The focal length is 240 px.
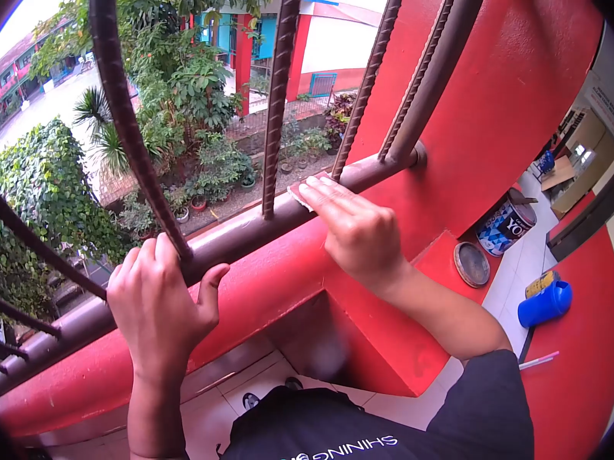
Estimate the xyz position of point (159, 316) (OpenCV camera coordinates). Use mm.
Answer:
(-129, 76, 168)

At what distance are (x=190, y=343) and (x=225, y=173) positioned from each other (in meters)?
5.012

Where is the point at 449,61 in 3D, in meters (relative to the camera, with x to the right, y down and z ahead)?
(0.186, -0.218, 0.205)

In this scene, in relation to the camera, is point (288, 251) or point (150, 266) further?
point (288, 251)

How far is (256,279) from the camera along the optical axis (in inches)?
12.34

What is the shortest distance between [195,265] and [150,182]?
0.114m

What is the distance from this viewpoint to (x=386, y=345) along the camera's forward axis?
0.288 metres

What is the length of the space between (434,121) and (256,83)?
5.158 m

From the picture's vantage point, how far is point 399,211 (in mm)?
520

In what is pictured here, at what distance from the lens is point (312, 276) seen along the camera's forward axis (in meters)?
0.327

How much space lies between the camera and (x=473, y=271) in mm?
363

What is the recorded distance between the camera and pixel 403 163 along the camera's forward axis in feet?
1.201

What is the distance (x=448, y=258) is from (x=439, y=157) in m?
0.190

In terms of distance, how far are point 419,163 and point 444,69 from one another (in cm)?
21.1

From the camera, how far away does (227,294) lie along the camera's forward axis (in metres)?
0.297

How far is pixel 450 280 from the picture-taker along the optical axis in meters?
0.376

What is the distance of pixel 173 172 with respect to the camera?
492.4 centimetres

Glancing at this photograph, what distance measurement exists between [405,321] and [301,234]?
208 millimetres

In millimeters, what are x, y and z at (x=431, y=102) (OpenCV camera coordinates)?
(174, -177, 260)
